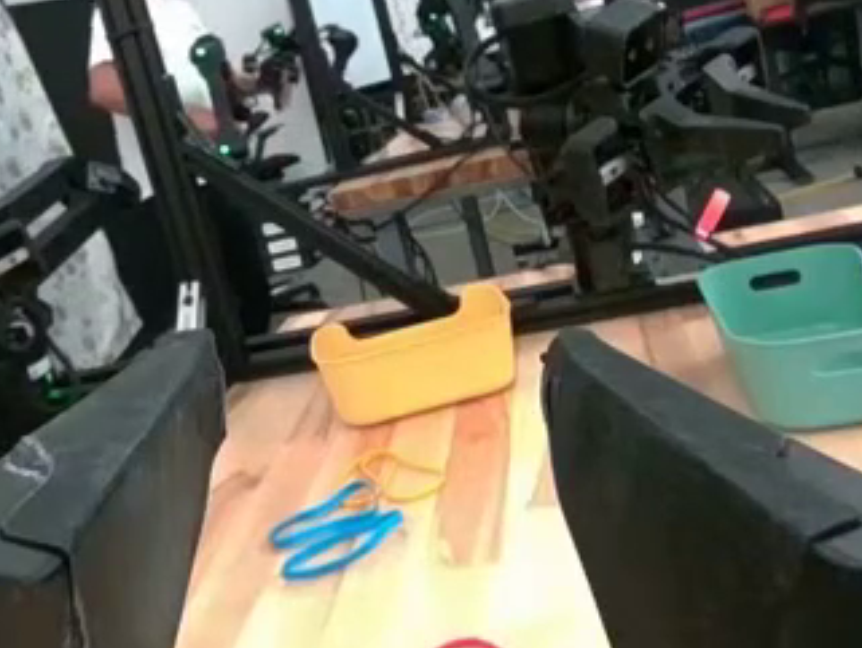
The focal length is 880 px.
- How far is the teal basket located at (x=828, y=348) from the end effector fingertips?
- About 17.6 inches
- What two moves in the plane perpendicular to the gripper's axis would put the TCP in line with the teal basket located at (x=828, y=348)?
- Right 10.5 inches, down 6.6 inches
